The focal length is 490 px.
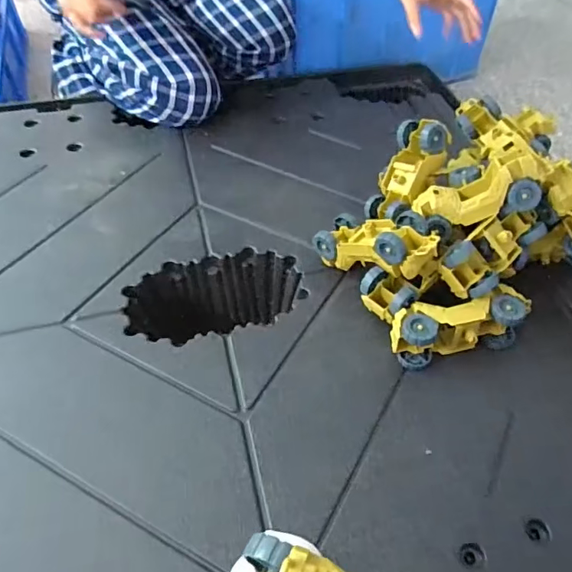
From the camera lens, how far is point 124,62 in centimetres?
81.1

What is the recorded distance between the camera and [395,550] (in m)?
0.437

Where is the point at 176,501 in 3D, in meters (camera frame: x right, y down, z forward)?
(-0.102, 0.206, 0.478)

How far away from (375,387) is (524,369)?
0.182 metres

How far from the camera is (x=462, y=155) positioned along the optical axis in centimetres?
73.9

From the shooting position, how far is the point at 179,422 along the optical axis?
0.531 metres

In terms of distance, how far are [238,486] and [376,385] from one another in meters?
0.181

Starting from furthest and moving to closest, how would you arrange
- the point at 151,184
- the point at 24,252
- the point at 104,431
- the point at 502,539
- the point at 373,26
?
the point at 373,26 → the point at 151,184 → the point at 24,252 → the point at 104,431 → the point at 502,539

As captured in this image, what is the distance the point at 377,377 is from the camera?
55.3cm

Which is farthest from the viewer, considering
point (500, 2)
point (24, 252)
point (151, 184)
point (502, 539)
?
point (500, 2)

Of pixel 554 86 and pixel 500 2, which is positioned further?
pixel 500 2

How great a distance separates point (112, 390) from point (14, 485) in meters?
0.118

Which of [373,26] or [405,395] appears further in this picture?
[373,26]

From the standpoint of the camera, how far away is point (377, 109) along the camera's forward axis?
92.1cm

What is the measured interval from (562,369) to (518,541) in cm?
20.8

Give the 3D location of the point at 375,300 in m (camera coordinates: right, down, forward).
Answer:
(0.112, 0.019, 0.593)

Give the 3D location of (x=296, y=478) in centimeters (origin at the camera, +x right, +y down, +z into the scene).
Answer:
(1.3, 19.4, 49.2)

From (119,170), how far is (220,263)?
0.253 meters

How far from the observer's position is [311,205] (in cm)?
73.9

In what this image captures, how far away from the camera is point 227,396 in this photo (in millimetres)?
549

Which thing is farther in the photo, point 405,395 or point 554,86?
point 554,86

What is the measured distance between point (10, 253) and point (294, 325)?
1.297ft

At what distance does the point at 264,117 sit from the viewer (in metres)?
0.910
